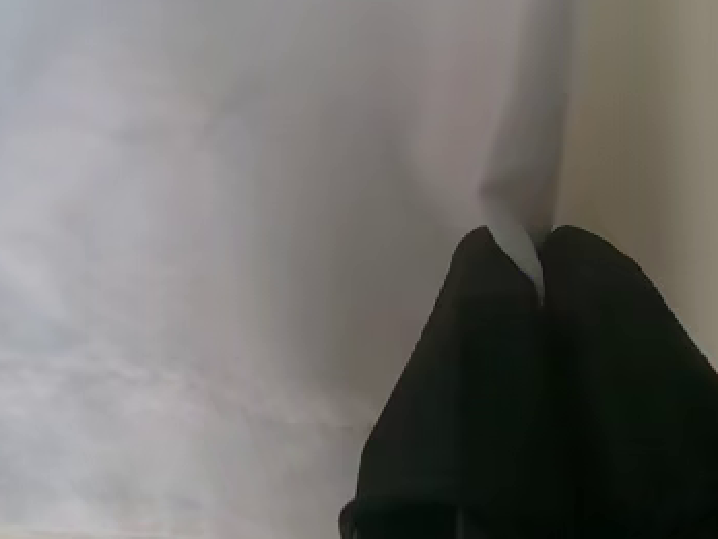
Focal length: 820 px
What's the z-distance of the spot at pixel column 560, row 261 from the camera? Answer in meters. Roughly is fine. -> ~0.08 m
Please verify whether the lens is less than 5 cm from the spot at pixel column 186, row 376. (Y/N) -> N
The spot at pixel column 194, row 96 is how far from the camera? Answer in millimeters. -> ~106 mm
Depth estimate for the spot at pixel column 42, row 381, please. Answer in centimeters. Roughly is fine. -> ~11 cm
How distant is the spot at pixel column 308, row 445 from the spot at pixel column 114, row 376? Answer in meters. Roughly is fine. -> ~0.03 m
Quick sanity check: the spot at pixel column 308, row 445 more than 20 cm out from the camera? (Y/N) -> N
